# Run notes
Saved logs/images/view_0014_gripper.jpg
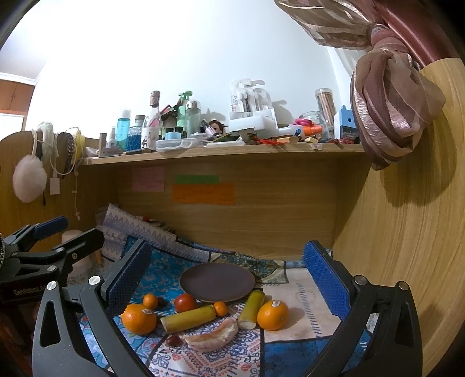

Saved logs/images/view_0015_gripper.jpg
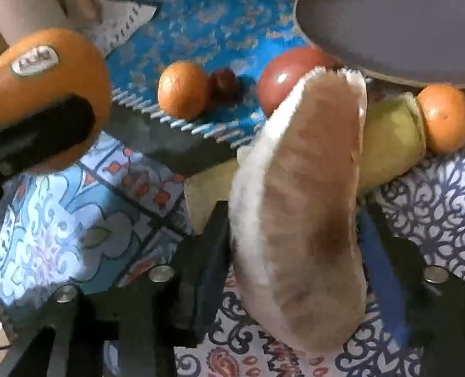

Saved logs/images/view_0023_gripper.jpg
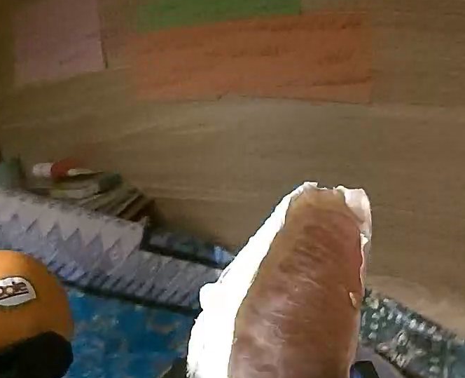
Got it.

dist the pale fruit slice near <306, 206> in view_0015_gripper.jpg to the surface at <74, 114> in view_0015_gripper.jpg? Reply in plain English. Around 86 mm, point to point.
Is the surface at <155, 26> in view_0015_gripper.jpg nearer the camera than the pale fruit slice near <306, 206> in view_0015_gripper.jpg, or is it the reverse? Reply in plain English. The pale fruit slice near <306, 206> in view_0015_gripper.jpg is closest.
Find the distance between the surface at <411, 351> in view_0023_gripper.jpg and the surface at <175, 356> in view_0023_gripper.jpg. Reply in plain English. 200 mm or so.
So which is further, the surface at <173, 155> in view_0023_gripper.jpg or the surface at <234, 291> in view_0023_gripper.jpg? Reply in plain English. My answer is the surface at <173, 155> in view_0023_gripper.jpg.
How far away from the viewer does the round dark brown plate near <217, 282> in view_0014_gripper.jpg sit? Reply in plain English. Close to 437 mm.
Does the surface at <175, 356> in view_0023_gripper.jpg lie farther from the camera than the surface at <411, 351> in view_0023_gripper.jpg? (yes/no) Yes.
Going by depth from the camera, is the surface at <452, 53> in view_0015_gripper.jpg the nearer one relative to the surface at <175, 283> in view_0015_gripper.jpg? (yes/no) No.
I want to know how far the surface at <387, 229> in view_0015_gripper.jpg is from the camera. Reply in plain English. That's 95 mm.
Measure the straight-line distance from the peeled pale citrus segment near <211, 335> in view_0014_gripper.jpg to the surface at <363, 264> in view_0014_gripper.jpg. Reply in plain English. About 330 mm apart.
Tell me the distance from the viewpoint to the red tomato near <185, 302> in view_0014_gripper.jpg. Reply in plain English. I'd estimate 304 mm.
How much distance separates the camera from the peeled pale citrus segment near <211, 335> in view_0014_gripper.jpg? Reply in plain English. I'd say 234 mm.
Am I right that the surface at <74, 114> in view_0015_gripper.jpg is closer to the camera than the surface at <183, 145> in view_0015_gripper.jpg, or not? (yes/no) Yes.
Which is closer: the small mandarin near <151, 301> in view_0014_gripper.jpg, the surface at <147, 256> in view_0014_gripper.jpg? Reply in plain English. The surface at <147, 256> in view_0014_gripper.jpg is closer to the camera.
